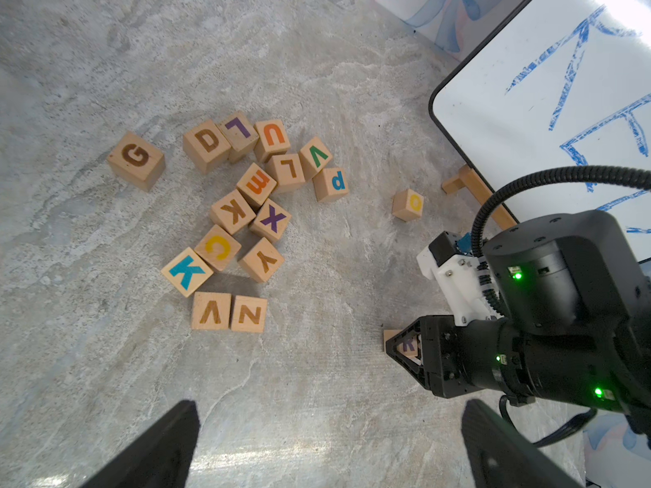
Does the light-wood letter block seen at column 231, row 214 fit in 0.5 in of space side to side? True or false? False.
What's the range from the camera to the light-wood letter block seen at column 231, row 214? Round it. About 10 in.
